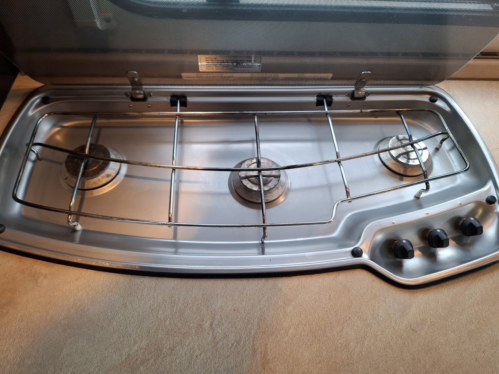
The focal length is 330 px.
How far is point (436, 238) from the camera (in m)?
0.479
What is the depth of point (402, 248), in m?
0.466
